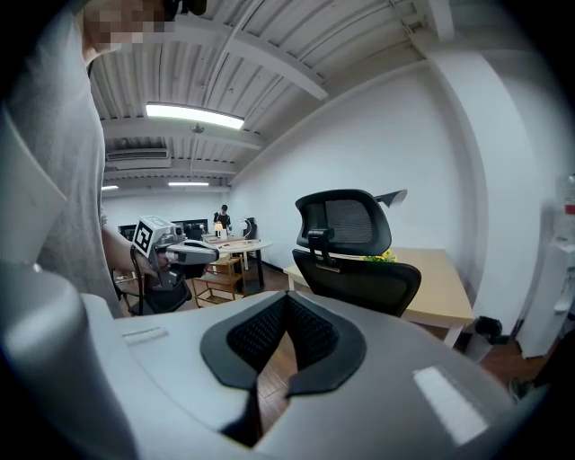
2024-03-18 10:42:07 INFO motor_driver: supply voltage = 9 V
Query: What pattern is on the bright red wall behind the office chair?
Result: The wall is plain white, not red.
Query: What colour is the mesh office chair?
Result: Black
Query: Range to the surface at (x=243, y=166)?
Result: 11.3 feet
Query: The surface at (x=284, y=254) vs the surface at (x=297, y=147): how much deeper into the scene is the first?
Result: 1.8 feet
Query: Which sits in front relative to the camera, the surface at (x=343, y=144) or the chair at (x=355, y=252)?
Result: the chair at (x=355, y=252)
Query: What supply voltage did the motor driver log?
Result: 9 V
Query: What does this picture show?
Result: A wide-angle view from a gripper shows an office-like room with a black swivel chair by a wooden desk, a person in a grey shirt on the left holding a device with a square black-and-white marker, and more tables in the background.
